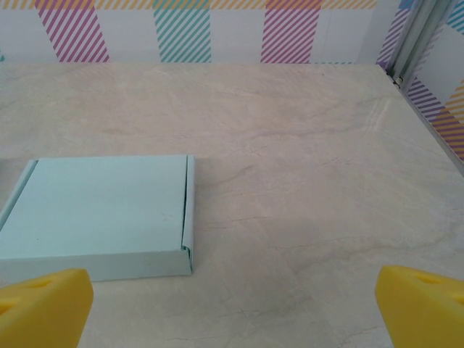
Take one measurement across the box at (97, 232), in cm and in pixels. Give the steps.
True size ≈ 11.0 cm
Endpoints: (96, 157), (98, 279)
Apparent size = √((98 − 96)² + (279 − 157)²) = 122 px
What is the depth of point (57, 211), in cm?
22.9
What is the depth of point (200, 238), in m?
0.262
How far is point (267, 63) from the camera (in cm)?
50.6
